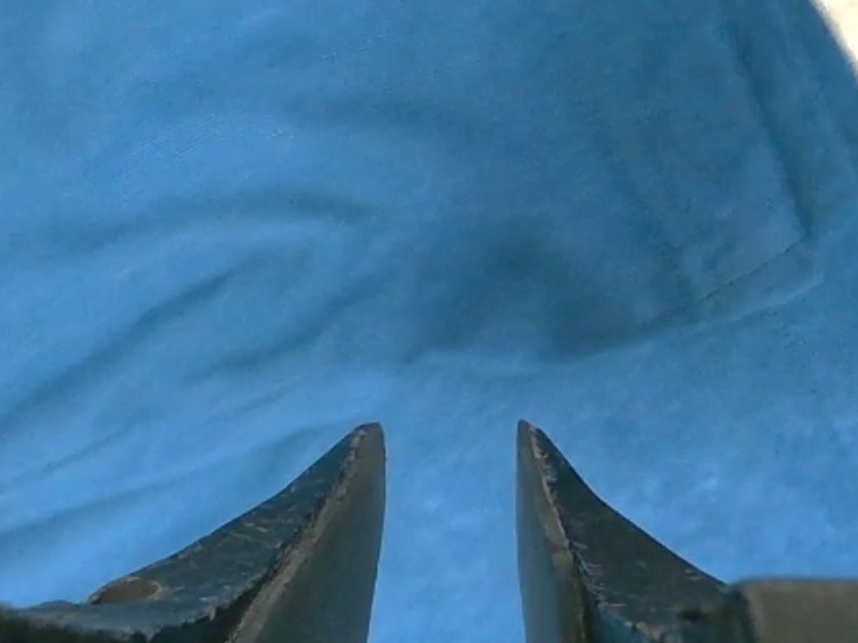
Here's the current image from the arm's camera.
The distance separating the navy cloth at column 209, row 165 from the fingertips is 7.3 centimeters.
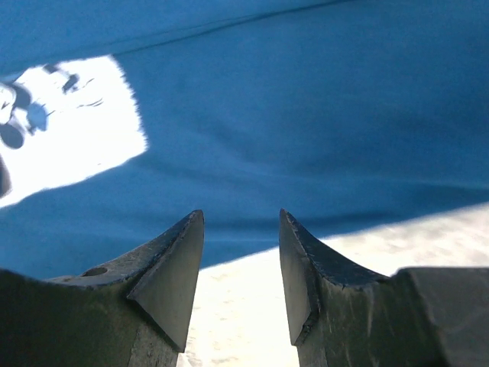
The distance separating the t-shirt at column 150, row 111 from the fingertips is 12.4 centimeters.
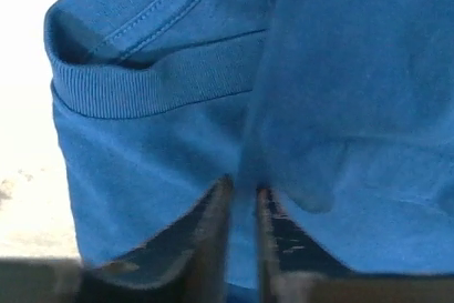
The distance separating the navy cloth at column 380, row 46 from the fingertips is 6.9 centimeters.
